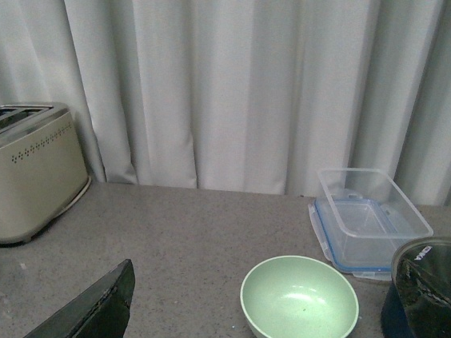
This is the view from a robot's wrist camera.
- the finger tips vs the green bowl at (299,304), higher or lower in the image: higher
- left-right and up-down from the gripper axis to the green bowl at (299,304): 79 mm to the right / 265 mm down
